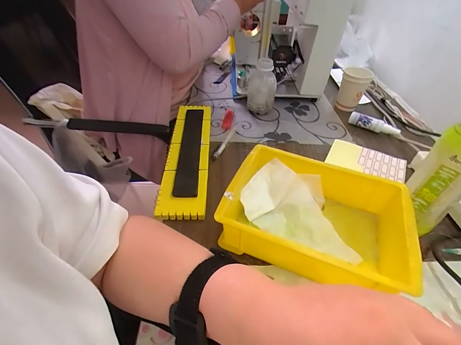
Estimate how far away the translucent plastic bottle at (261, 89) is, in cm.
62.6
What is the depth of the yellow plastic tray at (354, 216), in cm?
36.8
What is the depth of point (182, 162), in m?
0.501
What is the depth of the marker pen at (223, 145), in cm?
54.6
